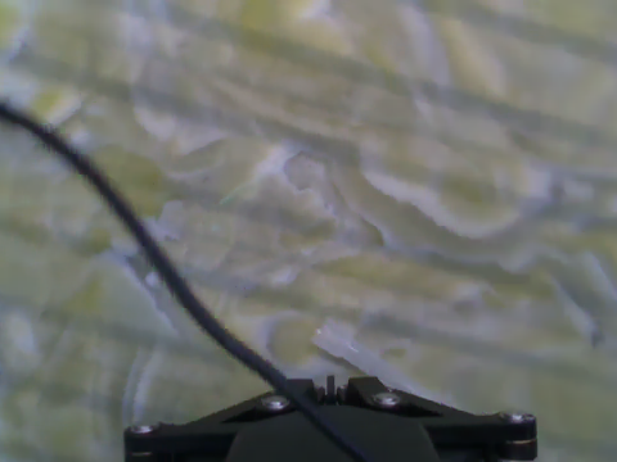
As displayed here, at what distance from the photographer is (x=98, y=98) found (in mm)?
290

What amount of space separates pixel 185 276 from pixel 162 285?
0.51 inches

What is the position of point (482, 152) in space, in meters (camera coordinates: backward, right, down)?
(-0.280, 0.085, -0.039)

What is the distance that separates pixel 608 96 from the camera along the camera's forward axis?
0.887 feet

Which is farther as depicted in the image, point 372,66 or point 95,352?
point 95,352

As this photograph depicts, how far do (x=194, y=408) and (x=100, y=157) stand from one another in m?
0.139

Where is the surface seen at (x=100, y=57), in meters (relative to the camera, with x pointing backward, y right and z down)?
(-0.287, -0.100, -0.084)

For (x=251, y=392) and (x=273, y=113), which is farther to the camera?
(x=251, y=392)

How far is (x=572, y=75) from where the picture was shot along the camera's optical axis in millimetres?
270

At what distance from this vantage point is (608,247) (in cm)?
28.3

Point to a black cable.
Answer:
(147, 250)

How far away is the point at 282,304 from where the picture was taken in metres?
0.301

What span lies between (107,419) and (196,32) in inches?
8.11

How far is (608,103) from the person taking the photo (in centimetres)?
27.1

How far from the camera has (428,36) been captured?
0.894 feet

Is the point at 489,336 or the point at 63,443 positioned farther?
the point at 63,443

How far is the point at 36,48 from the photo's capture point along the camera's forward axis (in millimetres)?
288

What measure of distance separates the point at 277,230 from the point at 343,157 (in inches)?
1.97
